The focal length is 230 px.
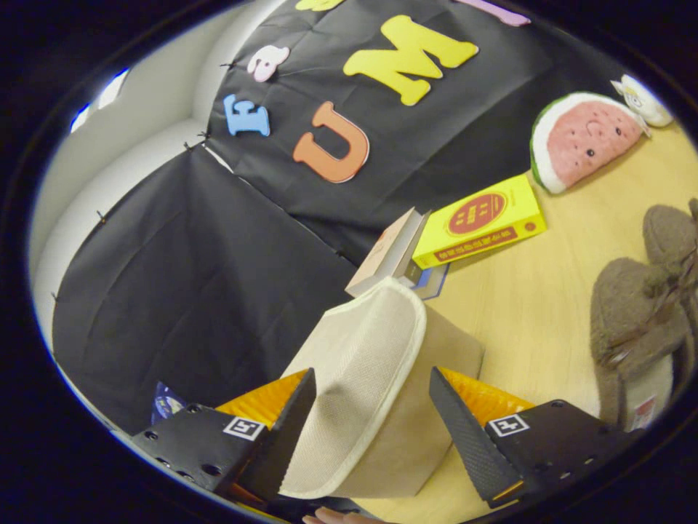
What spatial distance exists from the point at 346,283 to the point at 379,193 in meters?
0.48

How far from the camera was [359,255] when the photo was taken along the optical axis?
1.08 meters

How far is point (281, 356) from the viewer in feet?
3.04

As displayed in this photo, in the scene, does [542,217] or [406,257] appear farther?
[406,257]

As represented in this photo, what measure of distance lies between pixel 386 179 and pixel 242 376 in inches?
43.68

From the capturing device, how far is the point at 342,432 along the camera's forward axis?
111 millimetres

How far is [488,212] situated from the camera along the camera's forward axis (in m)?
0.36

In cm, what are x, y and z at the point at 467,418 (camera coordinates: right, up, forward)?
(4.9, -7.9, 7.0)

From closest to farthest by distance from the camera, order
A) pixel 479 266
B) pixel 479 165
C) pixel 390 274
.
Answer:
pixel 479 266, pixel 390 274, pixel 479 165

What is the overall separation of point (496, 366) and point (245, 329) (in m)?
1.00

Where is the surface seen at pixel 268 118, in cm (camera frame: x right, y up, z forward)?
(-40.3, 75.9, 84.0)

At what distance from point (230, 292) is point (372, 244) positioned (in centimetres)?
70.1

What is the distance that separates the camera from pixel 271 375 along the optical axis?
2.918 ft

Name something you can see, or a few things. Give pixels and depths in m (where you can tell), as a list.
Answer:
- wooden table (532, 290): 0.222 m
- leaning pale book (390, 252): 0.517 m
- watermelon plush (583, 139)
- yellow book (482, 218): 0.362 m
- small white toy (645, 98)
- blue packet (165, 400)

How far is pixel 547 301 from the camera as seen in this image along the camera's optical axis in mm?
191

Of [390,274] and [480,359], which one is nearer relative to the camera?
[480,359]

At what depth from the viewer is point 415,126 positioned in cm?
58.5

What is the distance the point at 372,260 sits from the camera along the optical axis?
570 millimetres
